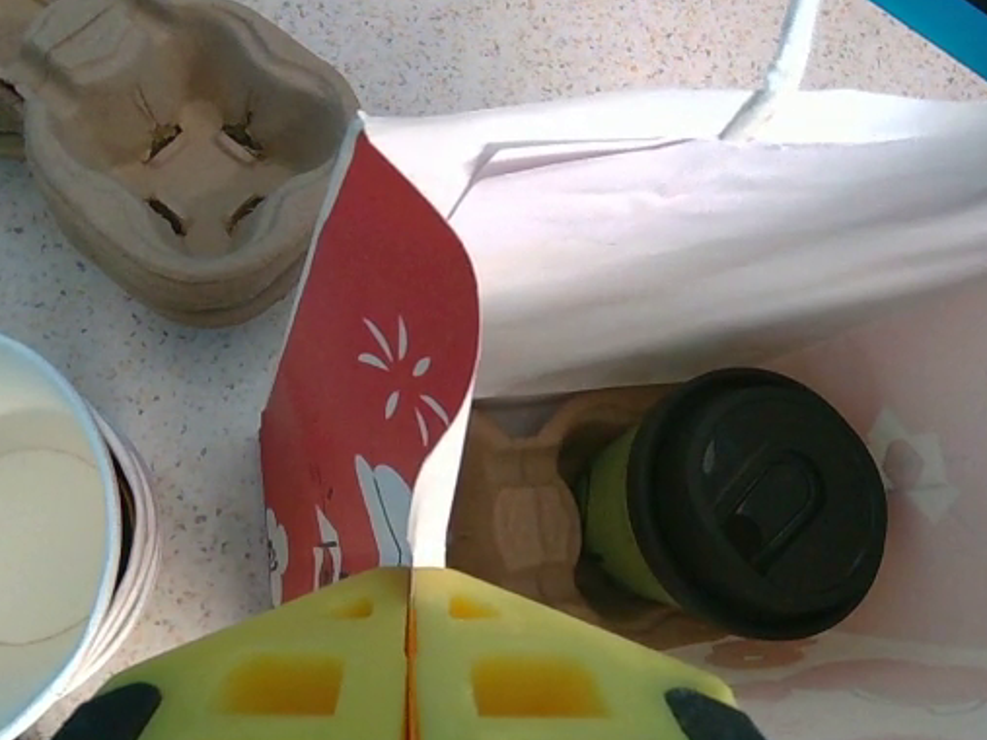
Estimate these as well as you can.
In the photo, the black lid @ x=762, y=501 is found to the right of the gripper.
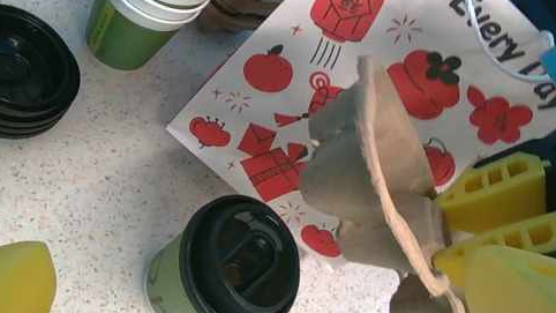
In the photo, the white gift bag @ x=391, y=44 is found to the right of the gripper.
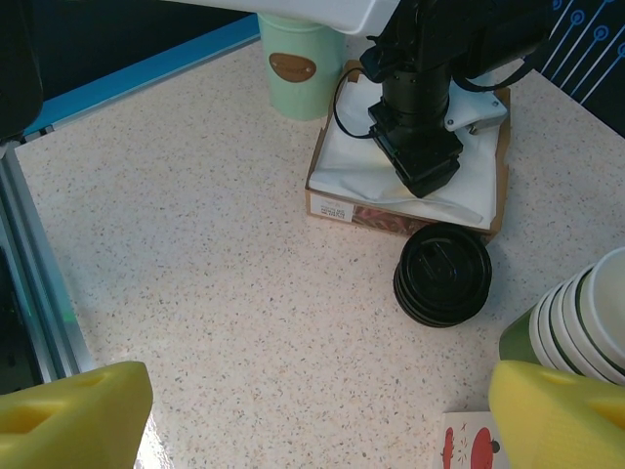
In the photo, the pale green paper cup is found to the left of the gripper.
